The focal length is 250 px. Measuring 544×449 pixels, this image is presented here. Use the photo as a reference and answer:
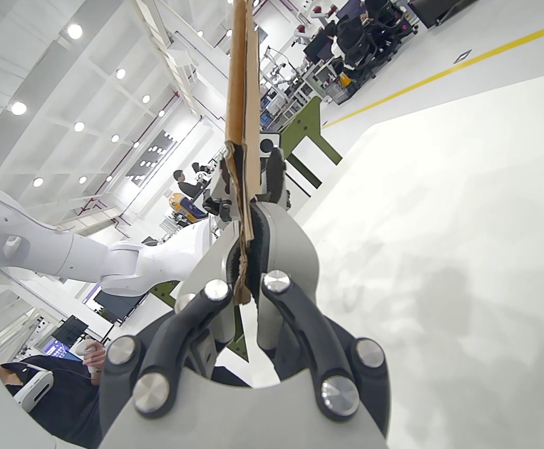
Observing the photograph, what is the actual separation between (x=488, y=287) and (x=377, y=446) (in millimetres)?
242

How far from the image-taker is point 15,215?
37.9 centimetres

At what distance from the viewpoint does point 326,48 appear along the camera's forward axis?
3.839 m

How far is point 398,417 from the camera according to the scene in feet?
0.712

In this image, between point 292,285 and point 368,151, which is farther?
point 368,151

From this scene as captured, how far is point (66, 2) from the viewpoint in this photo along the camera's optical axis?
2828 mm

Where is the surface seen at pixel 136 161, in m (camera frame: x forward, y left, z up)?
(5.728, 3.232, 1.479)

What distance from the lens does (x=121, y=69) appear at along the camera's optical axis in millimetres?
4633

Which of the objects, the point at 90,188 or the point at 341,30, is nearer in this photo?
the point at 341,30

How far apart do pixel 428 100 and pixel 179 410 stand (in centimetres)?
259.5

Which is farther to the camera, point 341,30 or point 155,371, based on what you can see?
point 341,30

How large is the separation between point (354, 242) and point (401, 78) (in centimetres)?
331.9

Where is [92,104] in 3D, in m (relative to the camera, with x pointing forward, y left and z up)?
(4.529, 3.497, 2.324)

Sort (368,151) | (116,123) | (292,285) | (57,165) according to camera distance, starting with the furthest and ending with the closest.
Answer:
(116,123), (57,165), (368,151), (292,285)

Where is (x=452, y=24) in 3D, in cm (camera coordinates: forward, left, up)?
(274.4, -204.9, 224.7)

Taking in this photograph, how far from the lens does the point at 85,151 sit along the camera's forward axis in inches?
200.80

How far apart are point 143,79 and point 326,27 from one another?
4.093 meters

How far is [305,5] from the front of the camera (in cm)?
567.4

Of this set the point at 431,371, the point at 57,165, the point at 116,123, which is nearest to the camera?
the point at 431,371

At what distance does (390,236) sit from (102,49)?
5.630 meters

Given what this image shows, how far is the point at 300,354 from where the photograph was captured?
0.073m

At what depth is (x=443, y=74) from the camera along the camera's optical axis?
2158 millimetres
